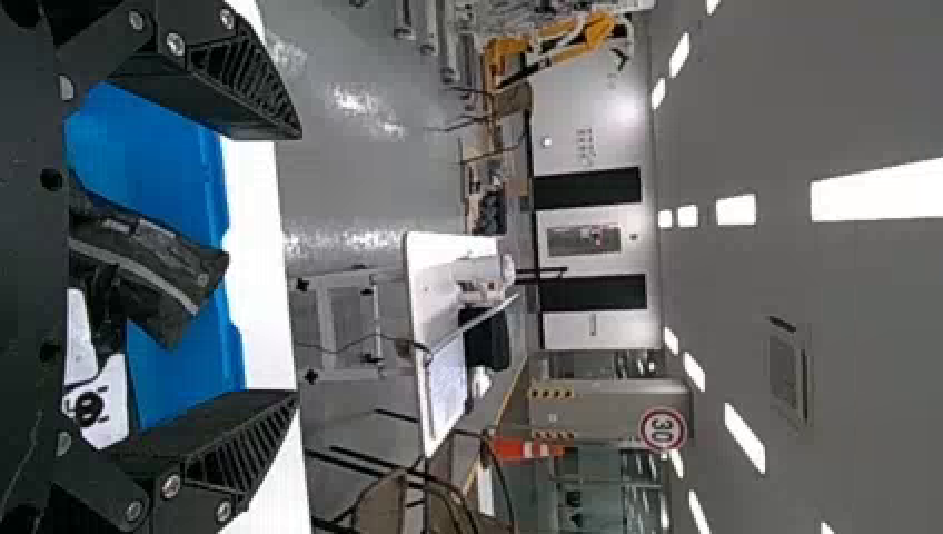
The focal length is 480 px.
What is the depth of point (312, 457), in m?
1.945
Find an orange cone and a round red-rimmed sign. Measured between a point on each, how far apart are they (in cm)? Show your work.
Orange cone: pixel (514, 450), depth: about 477.8 cm
Round red-rimmed sign: pixel (663, 426), depth: about 493.4 cm
Difference across the image: about 156.0 cm
Depth difference = 493.4 - 477.8 = 15.6 cm
Straight-line distance = sqrt(difference across the image^2 + depth difference^2) = sqrt(156.0^2 + 15.6^2) = 156.8 cm
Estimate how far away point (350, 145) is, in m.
2.585
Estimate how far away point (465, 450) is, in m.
4.442
